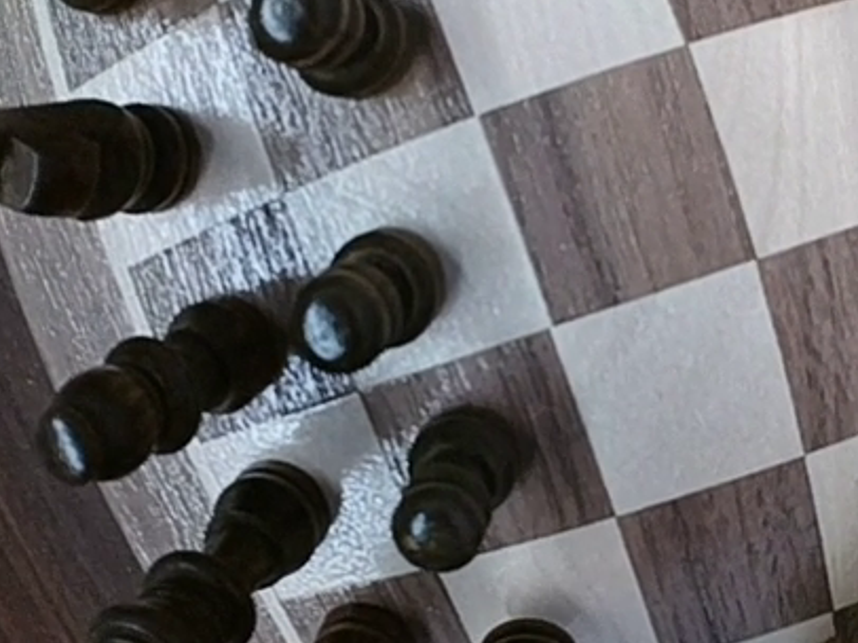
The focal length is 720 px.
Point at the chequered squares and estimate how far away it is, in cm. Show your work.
Pixel: (677, 381)
Edge pixels: (583, 423), (779, 357)
Size in the image = sqrt((779 - 583)^2 + (423 - 357)^2) = 207 px
Real size ≈ 3.0 cm
Depth = focal length * real size / size in the image = 720 * 3.0 / 207 = 10.4 cm
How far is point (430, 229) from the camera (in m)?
0.10
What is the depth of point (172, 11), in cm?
9.2
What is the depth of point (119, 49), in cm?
9.3
